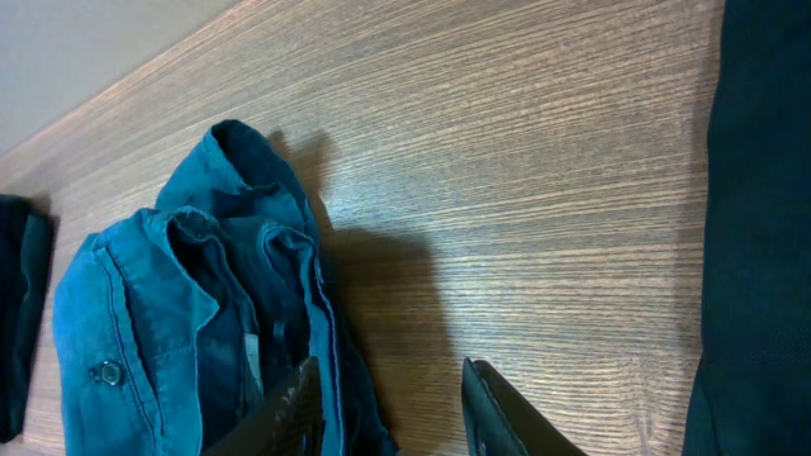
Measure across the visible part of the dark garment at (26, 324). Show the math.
Real size ~ 23.5 cm
Endpoints: (26, 202), (26, 404)
Size in pixels = 404 - 202 = 202 px
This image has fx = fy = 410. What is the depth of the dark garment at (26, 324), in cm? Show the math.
Depth = focal length * real size / size in pixels = 410 * 23.5 / 202 = 47.7 cm
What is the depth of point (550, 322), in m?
0.18
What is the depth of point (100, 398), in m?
0.23
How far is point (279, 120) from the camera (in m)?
0.29
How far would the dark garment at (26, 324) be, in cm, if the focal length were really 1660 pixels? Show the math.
Depth = focal length * real size / size in pixels = 1660 * 23.5 / 202 = 193.1 cm
